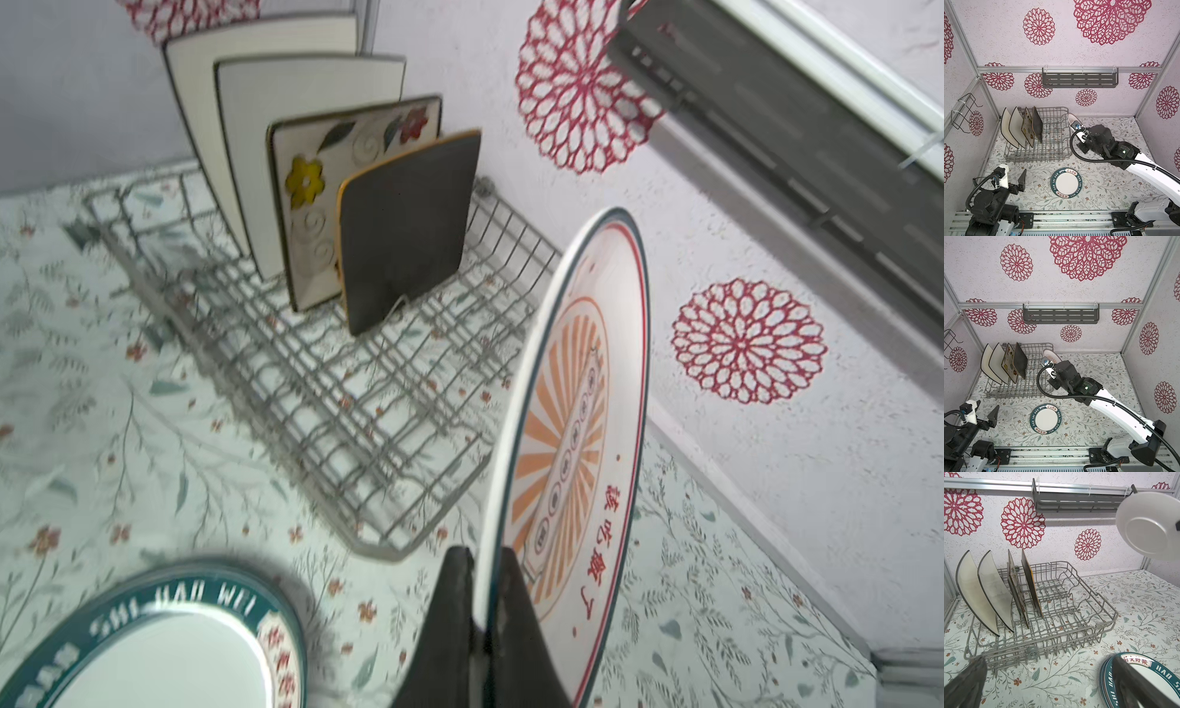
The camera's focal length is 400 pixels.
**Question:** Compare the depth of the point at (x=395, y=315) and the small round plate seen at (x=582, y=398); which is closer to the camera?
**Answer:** the small round plate seen at (x=582, y=398)

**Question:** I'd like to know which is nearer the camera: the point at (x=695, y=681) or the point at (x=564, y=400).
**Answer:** the point at (x=564, y=400)

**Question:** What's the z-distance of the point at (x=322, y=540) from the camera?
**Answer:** 38.6 cm

